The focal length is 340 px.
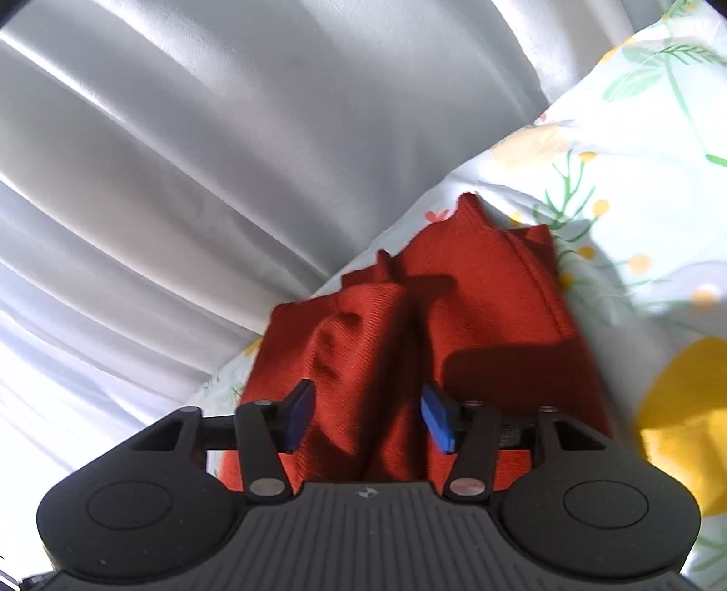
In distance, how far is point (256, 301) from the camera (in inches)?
17.63

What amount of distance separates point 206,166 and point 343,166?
0.15 m

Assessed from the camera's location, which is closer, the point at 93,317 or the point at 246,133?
the point at 246,133

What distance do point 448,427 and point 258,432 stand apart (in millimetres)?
51

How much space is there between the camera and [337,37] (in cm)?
22.9

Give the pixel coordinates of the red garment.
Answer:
(409, 318)

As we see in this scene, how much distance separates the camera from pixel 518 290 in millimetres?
153

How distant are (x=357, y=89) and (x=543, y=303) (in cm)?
25.9

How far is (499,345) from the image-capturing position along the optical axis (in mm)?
137

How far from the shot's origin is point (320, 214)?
0.38 meters

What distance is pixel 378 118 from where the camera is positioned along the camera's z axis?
11.73 inches

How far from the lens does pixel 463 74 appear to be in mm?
260

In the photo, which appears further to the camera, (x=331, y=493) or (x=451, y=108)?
(x=451, y=108)

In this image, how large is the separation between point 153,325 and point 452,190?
19.22 inches

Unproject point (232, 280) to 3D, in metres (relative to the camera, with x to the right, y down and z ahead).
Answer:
(-0.183, -0.038, 0.426)

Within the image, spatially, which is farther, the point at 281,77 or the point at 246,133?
the point at 246,133

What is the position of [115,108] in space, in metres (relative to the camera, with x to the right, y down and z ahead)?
(-0.266, -0.208, 0.232)

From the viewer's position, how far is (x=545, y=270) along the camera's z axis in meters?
0.15
